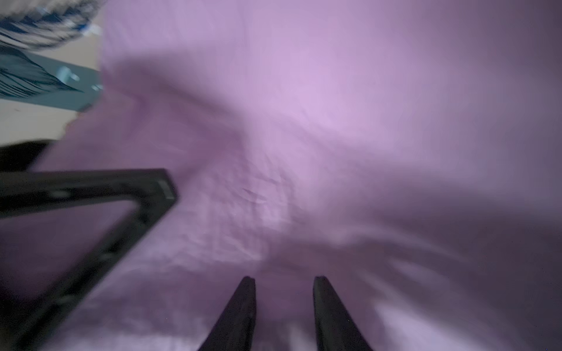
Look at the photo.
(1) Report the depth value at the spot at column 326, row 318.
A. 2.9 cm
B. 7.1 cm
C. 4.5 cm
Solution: B
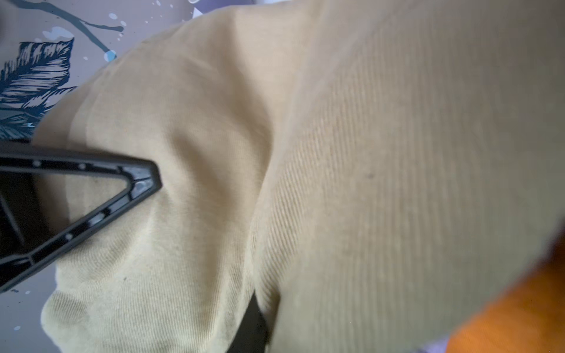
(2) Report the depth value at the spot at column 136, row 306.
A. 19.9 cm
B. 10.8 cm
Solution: B
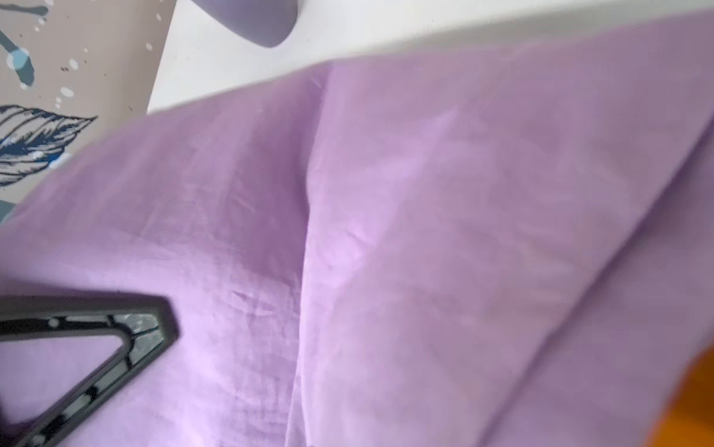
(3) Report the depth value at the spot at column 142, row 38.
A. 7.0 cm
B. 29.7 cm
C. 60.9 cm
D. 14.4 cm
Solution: C
